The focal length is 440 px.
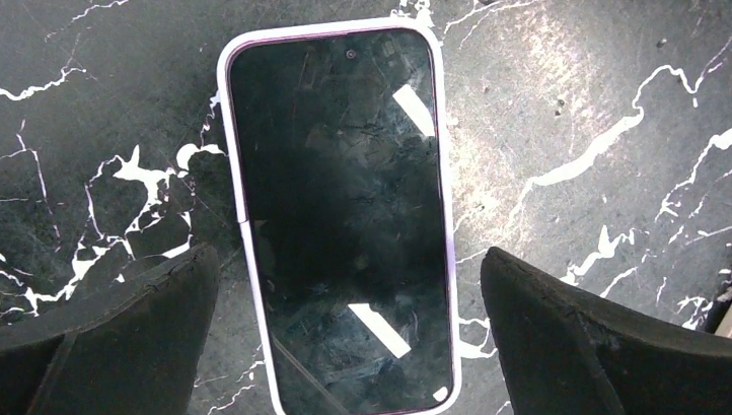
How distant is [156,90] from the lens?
0.502ft

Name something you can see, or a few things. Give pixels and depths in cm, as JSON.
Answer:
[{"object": "lavender phone case", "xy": [448, 252], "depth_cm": 16.1}]

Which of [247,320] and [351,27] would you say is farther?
[247,320]

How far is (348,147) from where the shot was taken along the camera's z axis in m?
0.152

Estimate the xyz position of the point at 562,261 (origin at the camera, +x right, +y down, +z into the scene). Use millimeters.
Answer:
(80, 22, 179)

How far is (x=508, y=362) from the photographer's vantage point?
12.5 cm

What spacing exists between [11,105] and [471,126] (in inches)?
6.53

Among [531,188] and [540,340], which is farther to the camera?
[531,188]

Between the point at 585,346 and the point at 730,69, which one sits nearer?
the point at 585,346

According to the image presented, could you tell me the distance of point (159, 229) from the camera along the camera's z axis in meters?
0.164

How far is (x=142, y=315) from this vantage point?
95 mm

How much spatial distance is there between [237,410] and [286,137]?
0.118 m

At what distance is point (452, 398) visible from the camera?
0.176m

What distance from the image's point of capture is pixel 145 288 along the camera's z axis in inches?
3.99

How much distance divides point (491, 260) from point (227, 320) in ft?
0.345

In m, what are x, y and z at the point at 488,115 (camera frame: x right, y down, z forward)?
(0.045, -0.034, 0.164)

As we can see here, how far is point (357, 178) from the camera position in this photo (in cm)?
15.4

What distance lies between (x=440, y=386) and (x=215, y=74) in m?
0.146
